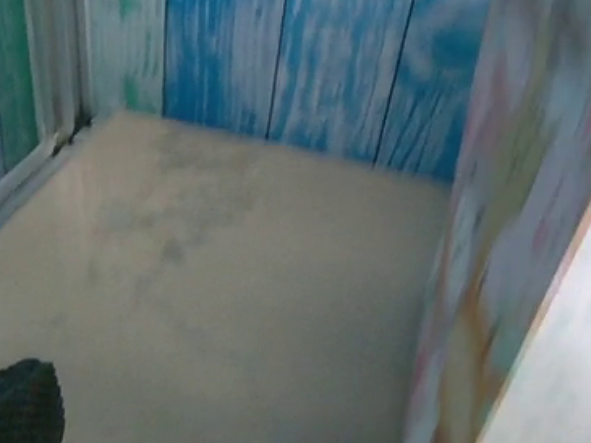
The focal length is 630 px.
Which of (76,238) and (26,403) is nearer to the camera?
(26,403)

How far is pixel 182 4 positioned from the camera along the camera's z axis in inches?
19.52

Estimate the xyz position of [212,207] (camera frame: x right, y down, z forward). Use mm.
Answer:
(-58, -10, 456)

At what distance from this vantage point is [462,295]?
217 millimetres

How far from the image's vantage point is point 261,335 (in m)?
0.372

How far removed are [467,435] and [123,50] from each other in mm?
449

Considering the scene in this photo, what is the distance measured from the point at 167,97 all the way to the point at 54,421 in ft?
1.555

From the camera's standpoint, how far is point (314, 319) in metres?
0.385

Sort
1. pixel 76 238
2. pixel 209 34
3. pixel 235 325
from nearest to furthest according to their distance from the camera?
1. pixel 235 325
2. pixel 76 238
3. pixel 209 34

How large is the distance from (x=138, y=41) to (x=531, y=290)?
17.76 inches

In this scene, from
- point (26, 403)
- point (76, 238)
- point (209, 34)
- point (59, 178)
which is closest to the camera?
point (26, 403)

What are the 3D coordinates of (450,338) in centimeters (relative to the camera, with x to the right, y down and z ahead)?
(5.5, 4.1, 22.4)

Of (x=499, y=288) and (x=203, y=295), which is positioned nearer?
(x=499, y=288)

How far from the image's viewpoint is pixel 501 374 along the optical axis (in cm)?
15.9

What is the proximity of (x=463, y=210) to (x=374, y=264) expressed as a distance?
0.629ft

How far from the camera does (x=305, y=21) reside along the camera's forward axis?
0.483m

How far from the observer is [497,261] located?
181 millimetres

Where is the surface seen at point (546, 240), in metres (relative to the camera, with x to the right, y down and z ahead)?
(0.058, 0.004, 0.144)

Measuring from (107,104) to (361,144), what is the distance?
0.747ft

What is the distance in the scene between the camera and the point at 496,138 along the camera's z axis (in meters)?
0.212

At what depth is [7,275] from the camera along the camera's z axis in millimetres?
385

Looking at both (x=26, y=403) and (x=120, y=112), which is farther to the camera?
(x=120, y=112)

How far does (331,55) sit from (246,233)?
162 mm
